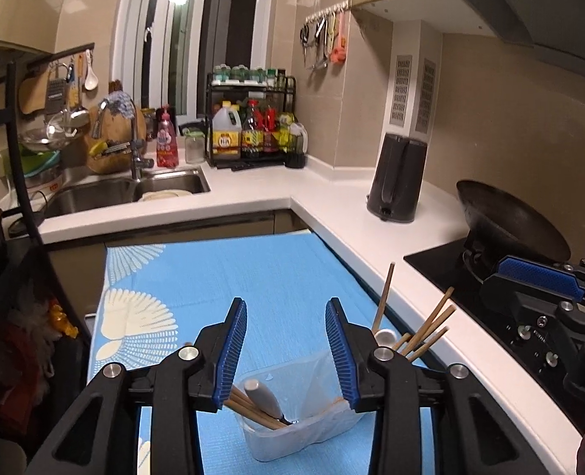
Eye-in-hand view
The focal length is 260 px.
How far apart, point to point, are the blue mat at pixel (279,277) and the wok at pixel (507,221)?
62.5 centimeters.
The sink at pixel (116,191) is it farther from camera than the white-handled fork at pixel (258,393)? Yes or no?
Yes.
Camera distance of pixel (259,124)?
104.8 centimeters.
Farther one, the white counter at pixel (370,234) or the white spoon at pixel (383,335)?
The white counter.
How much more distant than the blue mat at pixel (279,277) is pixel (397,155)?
8.5 centimeters.
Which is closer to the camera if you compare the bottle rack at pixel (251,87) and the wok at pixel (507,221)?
The wok.
